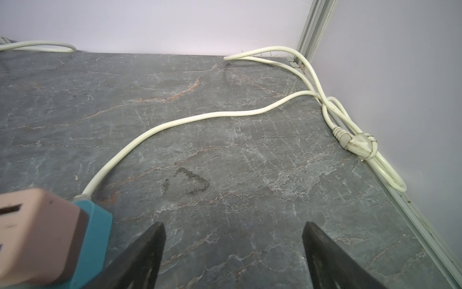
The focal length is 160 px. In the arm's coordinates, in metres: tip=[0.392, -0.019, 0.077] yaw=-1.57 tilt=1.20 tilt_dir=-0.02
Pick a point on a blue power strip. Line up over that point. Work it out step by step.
Blue power strip: at (90, 262)
Spot straight below the gripper: (227, 253)
Offset right in the image ≈ -0.100 m
Offset up in the image ≈ -0.009 m
Image right, in the arm's axes = (cos(yaw), sin(yaw)) = (cos(-1.57), sin(-1.57)) = (0.001, -1.000)
Image up, in the arm's axes = (-sin(yaw), cos(yaw)) = (1.000, 0.001)
Move = offset right * image right + offset up * image up = -0.100 * (0.001, -1.000) + (-0.009) * (1.000, 0.001) = (-0.009, 0.100) m
Goal = tip + move = (0.392, -0.019) + (-0.009, 0.100) = (0.383, 0.081) m
Distance to move = sqrt((-0.009)^2 + 0.100^2) = 0.100 m
Lined up before moving (within 0.02 m)? 0.100 >= 0.02, so no
